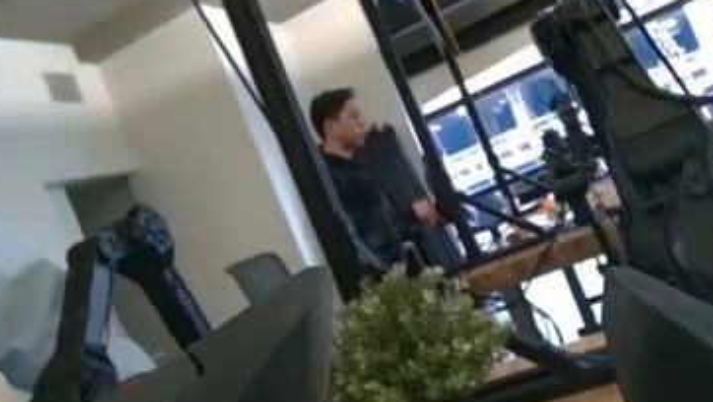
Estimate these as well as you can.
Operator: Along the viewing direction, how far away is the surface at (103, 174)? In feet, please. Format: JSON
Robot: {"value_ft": 14.0}
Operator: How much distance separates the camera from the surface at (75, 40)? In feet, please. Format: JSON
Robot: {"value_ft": 14.4}
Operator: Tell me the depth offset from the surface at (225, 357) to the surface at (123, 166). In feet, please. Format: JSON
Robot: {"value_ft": 14.3}
